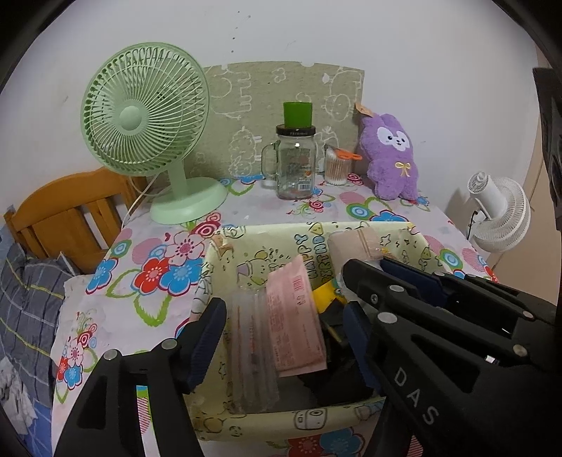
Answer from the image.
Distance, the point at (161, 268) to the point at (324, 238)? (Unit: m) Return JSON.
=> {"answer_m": 0.238}
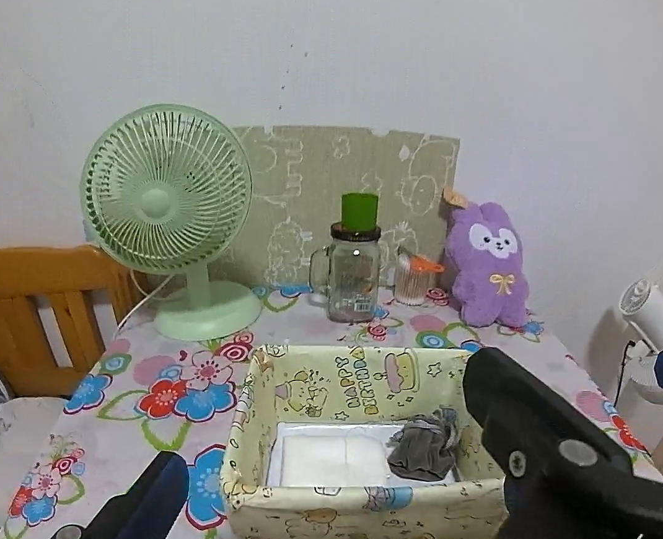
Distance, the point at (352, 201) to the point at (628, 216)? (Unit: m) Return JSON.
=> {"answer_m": 0.654}
